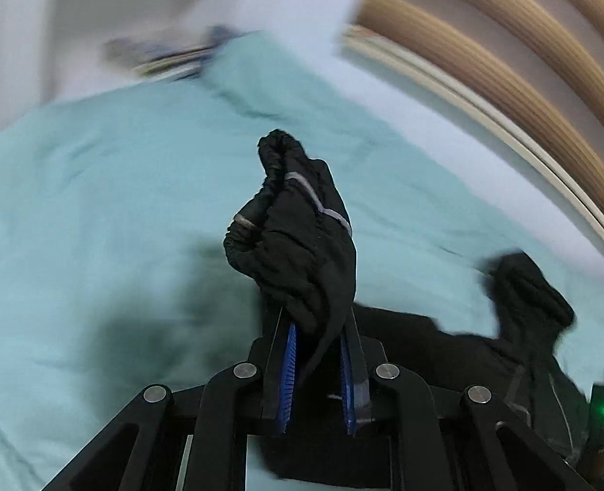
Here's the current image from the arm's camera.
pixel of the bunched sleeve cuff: (292, 218)
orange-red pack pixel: Not visible
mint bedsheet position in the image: (85, 204)
